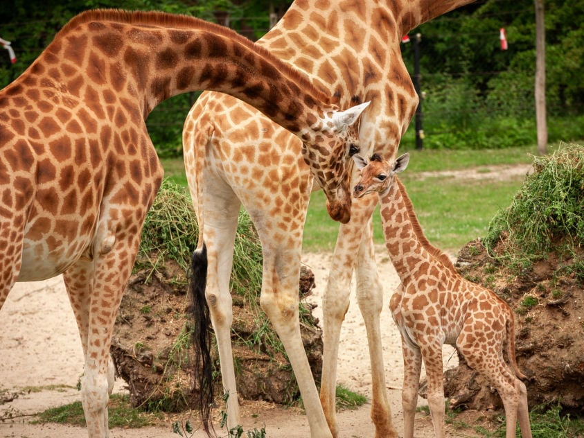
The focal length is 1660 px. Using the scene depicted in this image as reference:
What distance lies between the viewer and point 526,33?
4075 centimetres

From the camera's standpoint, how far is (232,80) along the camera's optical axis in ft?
27.9

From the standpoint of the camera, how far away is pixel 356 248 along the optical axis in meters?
10.8

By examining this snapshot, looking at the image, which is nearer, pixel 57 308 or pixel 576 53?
pixel 57 308

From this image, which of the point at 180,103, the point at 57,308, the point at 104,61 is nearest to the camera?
the point at 104,61

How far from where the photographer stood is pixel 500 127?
127 feet

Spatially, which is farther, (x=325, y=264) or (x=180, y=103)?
(x=180, y=103)

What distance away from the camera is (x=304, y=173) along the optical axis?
9985mm

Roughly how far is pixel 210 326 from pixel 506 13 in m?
27.9

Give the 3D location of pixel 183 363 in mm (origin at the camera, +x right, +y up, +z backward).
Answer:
(-813, -1087, -12496)

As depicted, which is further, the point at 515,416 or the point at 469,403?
the point at 469,403

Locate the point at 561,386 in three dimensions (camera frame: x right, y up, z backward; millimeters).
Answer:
(1802, -1119, -11118)

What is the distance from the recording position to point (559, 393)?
11165 mm

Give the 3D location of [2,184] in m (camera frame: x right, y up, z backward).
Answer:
(-1.24, 0.15, -7.10)

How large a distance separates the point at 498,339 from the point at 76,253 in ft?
10.4

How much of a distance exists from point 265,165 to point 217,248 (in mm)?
1008

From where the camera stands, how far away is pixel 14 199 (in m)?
7.13

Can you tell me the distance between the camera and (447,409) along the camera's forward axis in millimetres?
11904

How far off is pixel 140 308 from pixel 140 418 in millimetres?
1067

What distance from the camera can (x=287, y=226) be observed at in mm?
9930

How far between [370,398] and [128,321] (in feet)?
6.82

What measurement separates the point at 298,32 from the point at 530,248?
8.31 feet

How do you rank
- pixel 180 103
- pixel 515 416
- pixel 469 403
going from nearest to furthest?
pixel 515 416 → pixel 469 403 → pixel 180 103
